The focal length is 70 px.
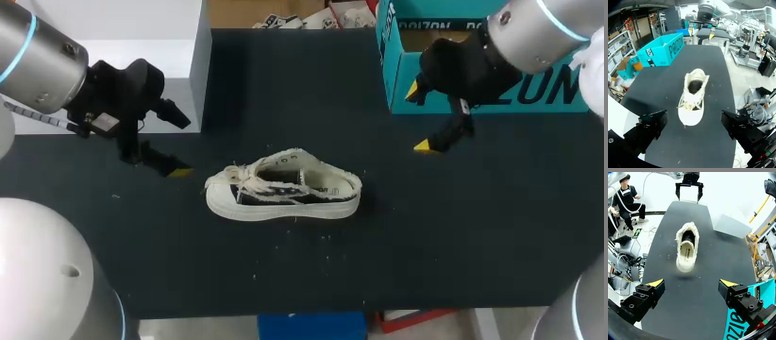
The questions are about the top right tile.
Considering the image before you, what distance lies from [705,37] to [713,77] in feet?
3.576

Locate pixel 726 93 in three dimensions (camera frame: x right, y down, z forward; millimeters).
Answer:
(162, 45, 325)

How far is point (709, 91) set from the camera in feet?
1.116

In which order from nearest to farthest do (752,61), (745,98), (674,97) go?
(674,97), (745,98), (752,61)

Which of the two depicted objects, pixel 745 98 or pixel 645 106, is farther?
pixel 745 98

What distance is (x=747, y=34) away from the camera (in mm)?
2222

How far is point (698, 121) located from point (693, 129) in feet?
0.142

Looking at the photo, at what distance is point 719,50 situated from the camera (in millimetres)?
634

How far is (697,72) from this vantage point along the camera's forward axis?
37.5cm

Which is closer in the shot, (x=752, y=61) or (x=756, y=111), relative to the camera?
(x=756, y=111)

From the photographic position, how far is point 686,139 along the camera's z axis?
21.3 centimetres

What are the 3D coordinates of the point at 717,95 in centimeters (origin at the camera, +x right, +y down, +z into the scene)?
(11.5, 5.2, 32.4)

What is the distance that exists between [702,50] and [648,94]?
563 mm

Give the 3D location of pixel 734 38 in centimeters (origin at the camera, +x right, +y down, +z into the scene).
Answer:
(198.6, -223.6, 263.0)

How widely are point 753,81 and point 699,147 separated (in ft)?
5.834

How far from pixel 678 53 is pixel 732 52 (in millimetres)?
2098

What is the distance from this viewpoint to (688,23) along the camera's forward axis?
1457 millimetres

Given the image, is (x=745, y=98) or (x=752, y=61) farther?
(x=752, y=61)

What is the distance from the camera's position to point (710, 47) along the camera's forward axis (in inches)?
26.79

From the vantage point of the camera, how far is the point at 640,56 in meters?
0.452

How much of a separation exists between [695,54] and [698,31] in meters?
1.778

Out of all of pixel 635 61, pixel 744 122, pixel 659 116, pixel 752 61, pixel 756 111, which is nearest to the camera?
pixel 744 122

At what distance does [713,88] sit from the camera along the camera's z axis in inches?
13.82
